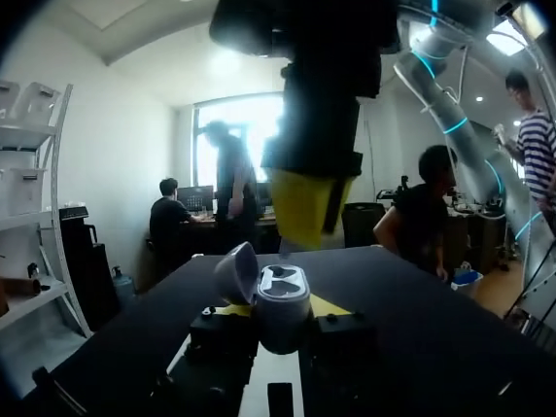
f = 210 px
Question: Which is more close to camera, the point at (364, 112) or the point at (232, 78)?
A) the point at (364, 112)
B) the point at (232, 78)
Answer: B

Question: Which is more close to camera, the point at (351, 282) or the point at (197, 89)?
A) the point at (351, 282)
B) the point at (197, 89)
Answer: A

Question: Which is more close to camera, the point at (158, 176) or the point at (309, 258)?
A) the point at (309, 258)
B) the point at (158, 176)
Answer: A

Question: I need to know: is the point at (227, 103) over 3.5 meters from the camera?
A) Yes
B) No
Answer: B

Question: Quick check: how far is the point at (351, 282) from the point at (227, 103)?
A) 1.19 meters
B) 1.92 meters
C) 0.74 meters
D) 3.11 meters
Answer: D

